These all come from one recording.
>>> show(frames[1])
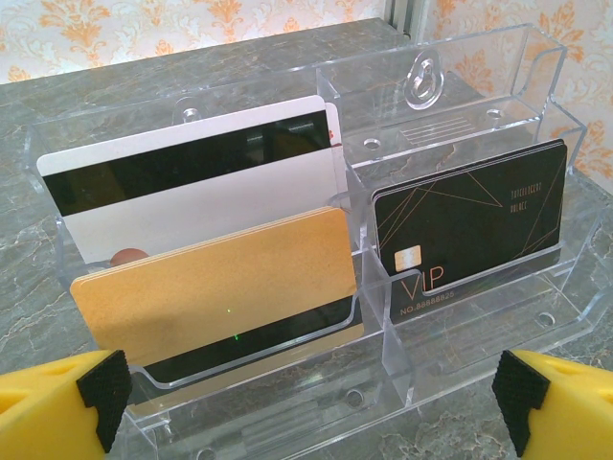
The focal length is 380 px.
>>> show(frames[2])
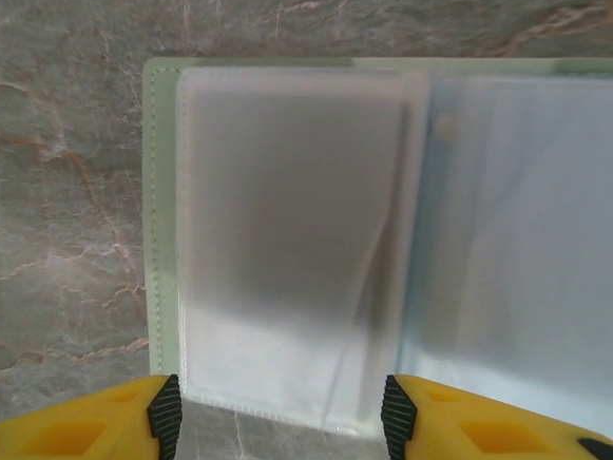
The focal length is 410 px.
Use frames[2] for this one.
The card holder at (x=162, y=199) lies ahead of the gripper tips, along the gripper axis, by 50mm.
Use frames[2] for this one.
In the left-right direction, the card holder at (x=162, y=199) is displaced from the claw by 36mm left.
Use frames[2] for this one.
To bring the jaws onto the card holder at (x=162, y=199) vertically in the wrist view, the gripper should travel 28mm up.
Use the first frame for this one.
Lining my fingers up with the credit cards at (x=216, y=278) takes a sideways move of 31mm left.
